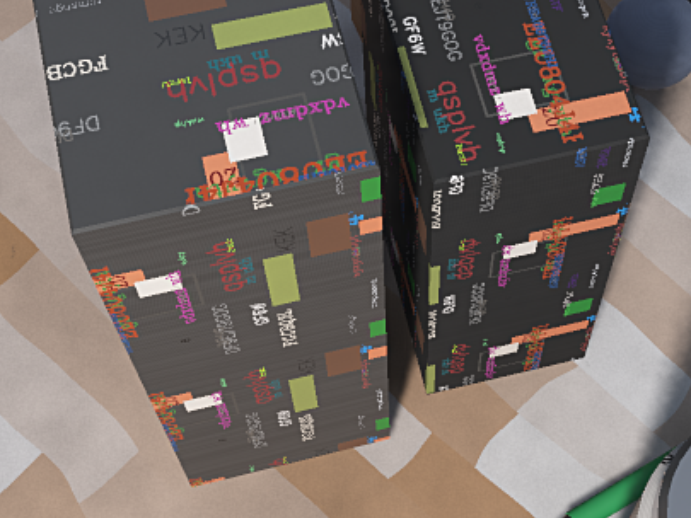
Roughly how far is the box at (x=493, y=130) from the surface at (x=528, y=261) in the actual scene, in cm? Reply in plain English.
Answer:
About 6.4 cm apart.
Is the surface at (x=371, y=282) more distant from the camera than 48 cm? Yes or no?
Answer:
no
In the actual world, the surface at (x=487, y=137) is how far from the ball at (x=656, y=38), in cm? Reply in plain English.
Answer:
Somewhere around 18.5 cm.
Can you tell how far the surface at (x=113, y=40) is from the camera, in cm? Reply in plain English.
Answer:
The surface at (x=113, y=40) sits about 33.9 cm away.
Please tell me the depth of the ball at (x=656, y=38) as seen from the camera. (in cm) Reply in plain English.
Answer:
I'd say 52.3 cm.
I'd like the distance from the camera to the box at (x=493, y=130). (in cm) Reply in plain English.
Answer:
It's roughly 36.7 cm from the lens.
